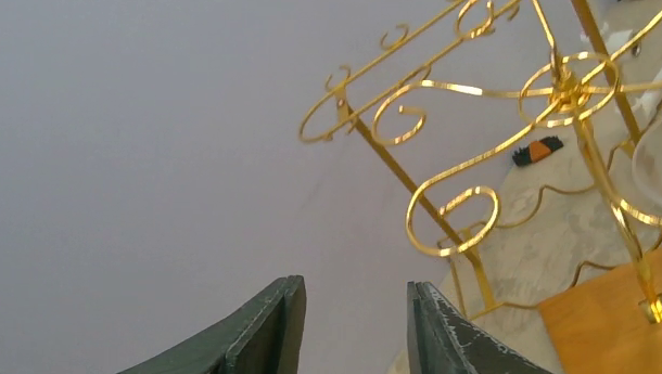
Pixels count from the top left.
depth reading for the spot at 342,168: 58.8 centimeters
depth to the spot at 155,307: 47.6 centimeters
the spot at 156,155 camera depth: 48.1 centimeters
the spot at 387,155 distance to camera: 48.8 centimeters
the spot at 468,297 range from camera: 61.6 centimeters
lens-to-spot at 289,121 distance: 55.2 centimeters
